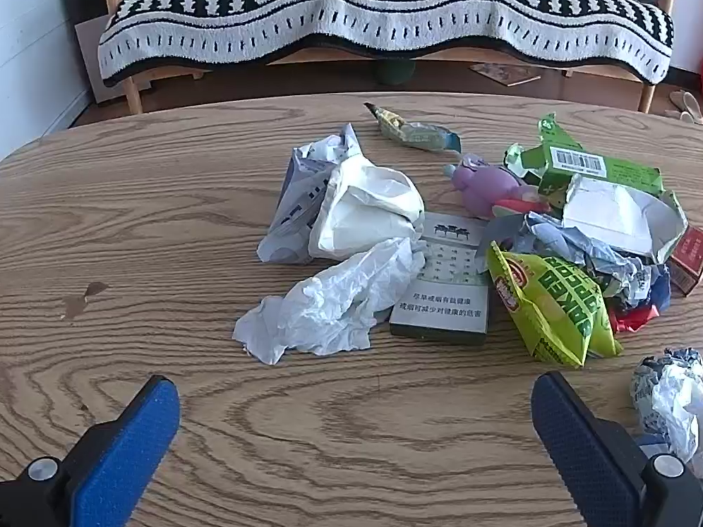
Q1. please estimate depth for the white tissue at 327,315
In millimetres, please. A rough figure will do.
A1. 219

Q2. The white tissue at 327,315 — how long is it in millimetres? A rough figure will do.
A2. 105

